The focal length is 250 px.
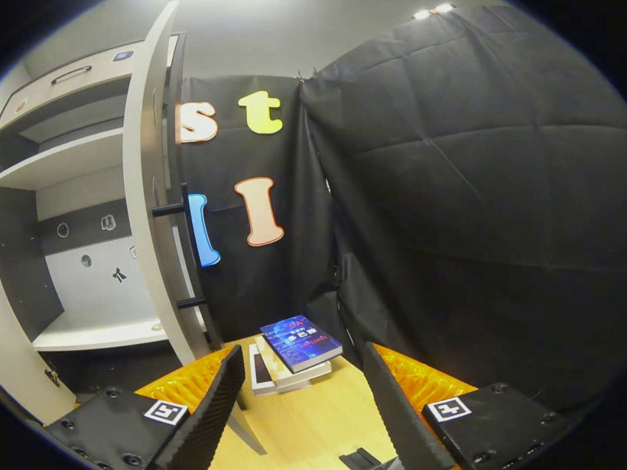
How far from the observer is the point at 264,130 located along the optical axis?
1015 mm

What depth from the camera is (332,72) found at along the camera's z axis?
0.89 m

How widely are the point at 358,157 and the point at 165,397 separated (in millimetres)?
927

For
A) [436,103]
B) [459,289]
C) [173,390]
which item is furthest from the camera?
[459,289]

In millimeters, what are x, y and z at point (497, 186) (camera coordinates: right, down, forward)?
(448, -139, 462)

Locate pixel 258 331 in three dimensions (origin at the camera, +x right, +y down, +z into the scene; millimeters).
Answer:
(-249, 495, 1009)

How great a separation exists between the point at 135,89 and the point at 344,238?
1029mm

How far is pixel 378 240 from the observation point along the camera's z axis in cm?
90.3

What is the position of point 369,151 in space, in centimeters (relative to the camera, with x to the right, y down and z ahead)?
(20.2, -33.8, 81.0)

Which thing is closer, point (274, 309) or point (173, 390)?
point (173, 390)

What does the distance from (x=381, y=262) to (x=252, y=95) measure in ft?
3.44

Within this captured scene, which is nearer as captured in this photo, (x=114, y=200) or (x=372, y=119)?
(x=114, y=200)

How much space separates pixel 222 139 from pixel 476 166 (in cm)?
93.2

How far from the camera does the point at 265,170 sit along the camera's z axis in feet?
3.34

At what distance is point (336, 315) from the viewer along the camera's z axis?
3.669ft

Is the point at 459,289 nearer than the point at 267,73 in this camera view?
Yes

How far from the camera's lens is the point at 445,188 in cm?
59.6

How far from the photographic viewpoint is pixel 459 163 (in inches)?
21.17

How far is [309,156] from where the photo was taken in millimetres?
1091

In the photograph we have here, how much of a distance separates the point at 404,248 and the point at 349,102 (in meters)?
0.67

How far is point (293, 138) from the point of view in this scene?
109.2cm

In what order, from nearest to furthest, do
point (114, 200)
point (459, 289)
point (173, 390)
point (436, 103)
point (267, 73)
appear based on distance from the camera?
point (173, 390)
point (114, 200)
point (436, 103)
point (459, 289)
point (267, 73)

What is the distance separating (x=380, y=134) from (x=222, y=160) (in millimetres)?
620
